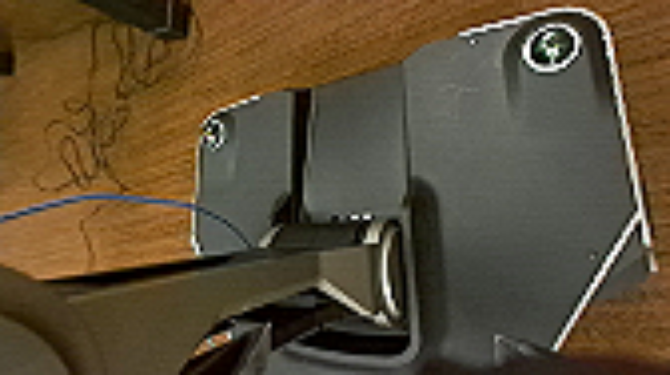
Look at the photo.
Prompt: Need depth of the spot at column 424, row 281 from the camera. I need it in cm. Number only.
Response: 43.0

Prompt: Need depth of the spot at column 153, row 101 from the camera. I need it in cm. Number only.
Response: 101.1

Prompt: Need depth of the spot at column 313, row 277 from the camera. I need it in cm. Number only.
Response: 30.8

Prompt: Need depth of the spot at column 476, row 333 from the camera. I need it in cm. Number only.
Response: 40.1

